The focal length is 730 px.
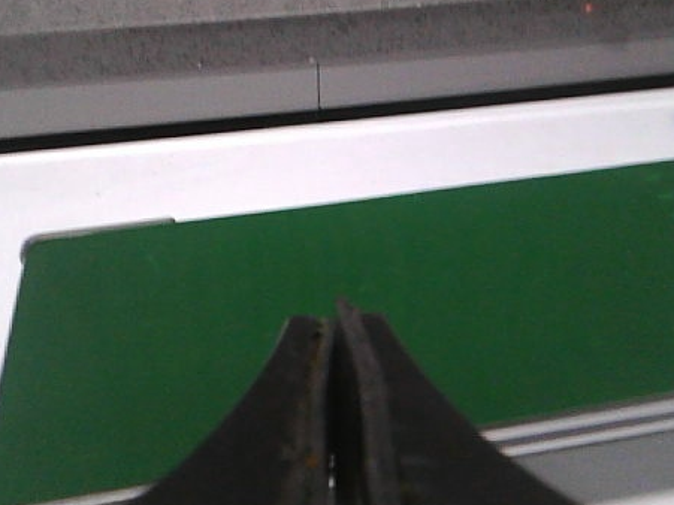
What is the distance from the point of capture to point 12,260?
0.48 m

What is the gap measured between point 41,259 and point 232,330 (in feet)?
0.37

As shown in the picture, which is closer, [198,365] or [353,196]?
[198,365]

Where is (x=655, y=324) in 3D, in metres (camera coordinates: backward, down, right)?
(-0.340, 0.032, 0.144)

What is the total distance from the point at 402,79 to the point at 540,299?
284 mm

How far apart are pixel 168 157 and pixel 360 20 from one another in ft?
0.59

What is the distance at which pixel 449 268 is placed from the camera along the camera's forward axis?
1.208 ft

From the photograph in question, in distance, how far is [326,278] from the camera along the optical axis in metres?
0.36

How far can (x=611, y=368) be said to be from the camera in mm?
322

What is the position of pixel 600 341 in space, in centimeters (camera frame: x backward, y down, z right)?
(-33.3, 3.9, 11.7)

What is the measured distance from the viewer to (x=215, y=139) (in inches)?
22.58

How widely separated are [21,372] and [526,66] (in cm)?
44.5

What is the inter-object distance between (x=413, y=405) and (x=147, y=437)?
0.23 meters

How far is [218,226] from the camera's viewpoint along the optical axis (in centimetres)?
39.3

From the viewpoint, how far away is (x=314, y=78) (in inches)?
22.38

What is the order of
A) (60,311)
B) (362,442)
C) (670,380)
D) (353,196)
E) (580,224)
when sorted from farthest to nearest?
(353,196)
(580,224)
(60,311)
(670,380)
(362,442)

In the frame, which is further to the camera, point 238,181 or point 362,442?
point 238,181

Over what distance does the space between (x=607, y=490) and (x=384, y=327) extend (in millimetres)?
285

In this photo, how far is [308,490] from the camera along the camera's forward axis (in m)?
0.07

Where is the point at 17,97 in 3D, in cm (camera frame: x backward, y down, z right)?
(-54.0, -11.5, -23.9)

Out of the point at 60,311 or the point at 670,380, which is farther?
the point at 60,311

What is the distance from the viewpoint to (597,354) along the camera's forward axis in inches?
12.90

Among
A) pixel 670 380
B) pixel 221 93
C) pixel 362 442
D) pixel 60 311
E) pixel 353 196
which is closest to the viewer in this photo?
pixel 362 442
